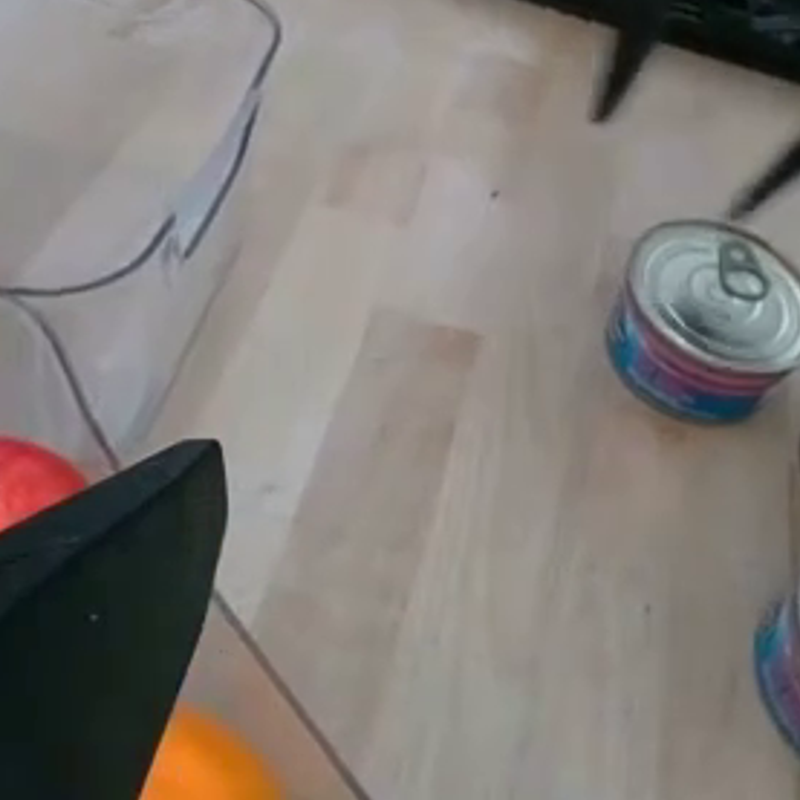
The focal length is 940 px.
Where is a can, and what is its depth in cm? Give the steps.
Position in the image: (714, 322)
Edge pixels: (634, 391), (769, 249)
Size in the image = sqrt((769 - 634)^2 + (391 - 249)^2) = 196 px
Actual size: about 8.6 cm
Depth = focal length * actual size / size in the image = 940 * 8.6 / 196 = 41.2 cm
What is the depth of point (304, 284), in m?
0.405
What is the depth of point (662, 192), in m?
0.496
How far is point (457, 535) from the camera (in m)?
0.341
